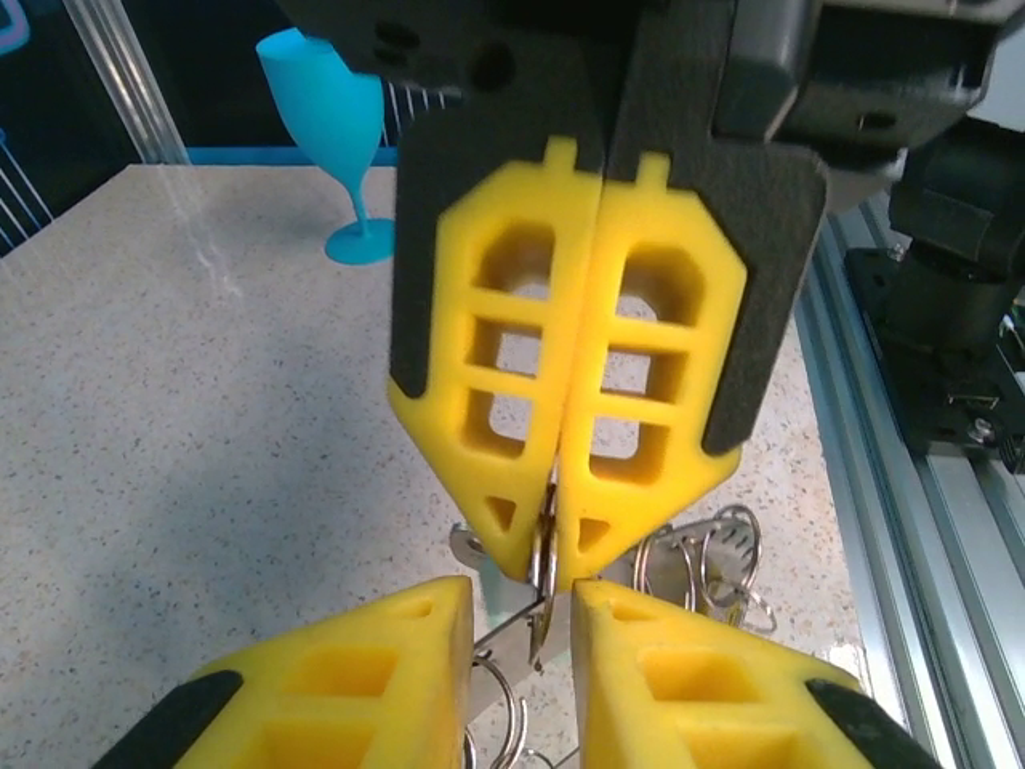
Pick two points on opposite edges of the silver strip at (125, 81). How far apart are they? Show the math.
Real size ≈ 5.1 cm
Opposite edges: (107, 90), (149, 70)
Size in pixels = √((149 - 107)² + (90 - 70)²) = 47 px
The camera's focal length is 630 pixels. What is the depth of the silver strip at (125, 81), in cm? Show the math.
Distance from the camera = focal length · real size / size in pixels = 630 · 5.1 / 47 = 68.4 cm
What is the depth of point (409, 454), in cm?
37.3
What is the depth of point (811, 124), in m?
0.102
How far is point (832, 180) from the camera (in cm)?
11.2
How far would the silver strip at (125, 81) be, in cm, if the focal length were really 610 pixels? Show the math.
Distance from the camera = focal length · real size / size in pixels = 610 · 5.1 / 47 = 66.2 cm
